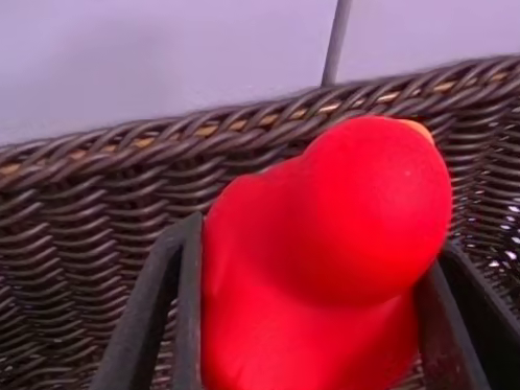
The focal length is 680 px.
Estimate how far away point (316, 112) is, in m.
0.216
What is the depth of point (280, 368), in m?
0.098
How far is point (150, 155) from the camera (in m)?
0.206
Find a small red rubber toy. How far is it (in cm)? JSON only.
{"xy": [327, 226], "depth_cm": 8.8}
